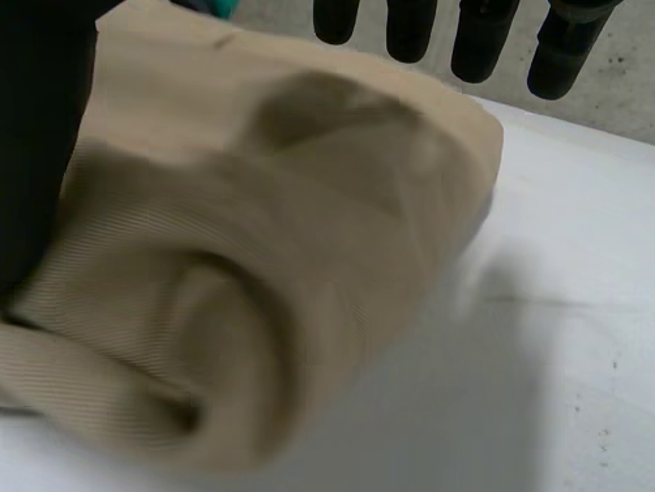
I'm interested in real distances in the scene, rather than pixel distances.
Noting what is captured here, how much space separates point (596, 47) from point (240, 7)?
1.655 feet

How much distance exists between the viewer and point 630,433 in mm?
138

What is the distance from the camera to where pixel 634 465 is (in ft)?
0.427

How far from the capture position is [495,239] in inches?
9.04

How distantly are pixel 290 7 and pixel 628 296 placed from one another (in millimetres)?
683

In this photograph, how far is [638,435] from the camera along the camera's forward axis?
0.453 ft

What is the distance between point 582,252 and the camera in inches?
9.26

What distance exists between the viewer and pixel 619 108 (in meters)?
0.592

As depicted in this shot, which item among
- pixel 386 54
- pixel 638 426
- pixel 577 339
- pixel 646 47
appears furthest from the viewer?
pixel 386 54

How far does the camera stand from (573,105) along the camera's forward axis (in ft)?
2.014

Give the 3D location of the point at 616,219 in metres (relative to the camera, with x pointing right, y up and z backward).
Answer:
(0.160, 0.014, -0.289)

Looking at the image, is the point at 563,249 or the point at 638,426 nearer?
the point at 638,426

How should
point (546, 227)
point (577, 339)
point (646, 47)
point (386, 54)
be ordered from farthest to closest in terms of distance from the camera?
point (386, 54) > point (646, 47) > point (546, 227) > point (577, 339)

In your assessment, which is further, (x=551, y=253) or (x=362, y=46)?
(x=362, y=46)

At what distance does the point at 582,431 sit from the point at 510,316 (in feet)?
0.153

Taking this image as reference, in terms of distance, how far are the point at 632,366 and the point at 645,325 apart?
0.104ft

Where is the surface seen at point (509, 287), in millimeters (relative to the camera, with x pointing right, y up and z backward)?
(68, -16, -193)

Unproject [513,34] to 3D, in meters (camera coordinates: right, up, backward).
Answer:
(0.221, 0.252, -0.622)

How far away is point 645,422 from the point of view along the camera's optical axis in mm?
142

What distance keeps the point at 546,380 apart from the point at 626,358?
34 millimetres

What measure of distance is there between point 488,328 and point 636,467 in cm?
5.5

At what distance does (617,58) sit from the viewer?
578 mm

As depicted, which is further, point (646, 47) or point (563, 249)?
point (646, 47)
